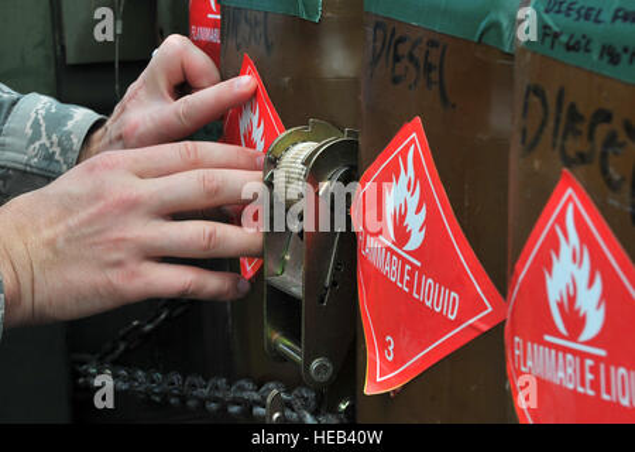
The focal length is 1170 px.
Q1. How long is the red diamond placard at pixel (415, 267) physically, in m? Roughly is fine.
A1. 0.14 meters

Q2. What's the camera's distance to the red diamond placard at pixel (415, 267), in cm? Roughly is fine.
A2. 65 centimeters

